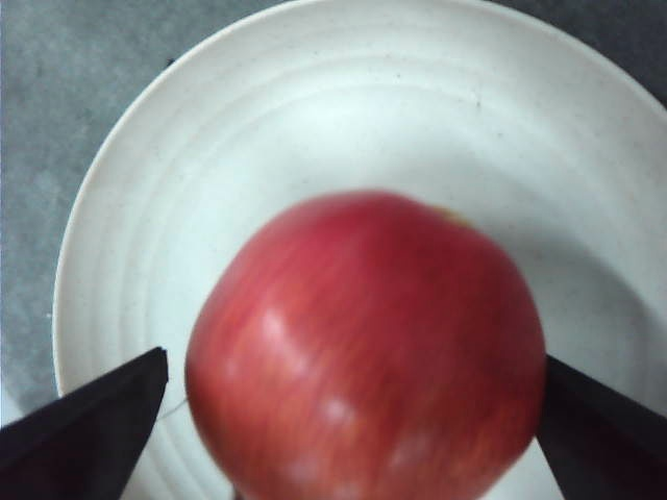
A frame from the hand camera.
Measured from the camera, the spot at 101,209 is 15.2 cm away.
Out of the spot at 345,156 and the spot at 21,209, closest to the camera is the spot at 345,156.
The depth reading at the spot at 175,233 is 15.7 cm.
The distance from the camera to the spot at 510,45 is 11.5 cm.
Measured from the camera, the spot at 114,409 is 9.2 cm away.
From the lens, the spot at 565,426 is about 9.4 cm away.
